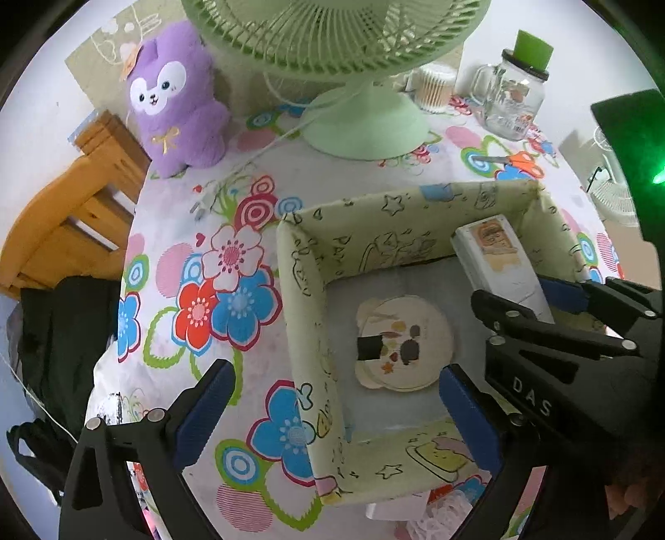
z offset the spot at pixel <232, 143> from the spot at pixel <395, 259>: 11.5 centimeters.
z offset the spot at pixel <220, 122> from the spot at pixel <296, 483>: 8.0 centimeters.
z offset the spot at pixel <407, 246> from the spot at pixel <480, 293>: 3.6 centimeters.
sensor-to-spot at pixel <266, 266> distance: 23.1 centimeters.
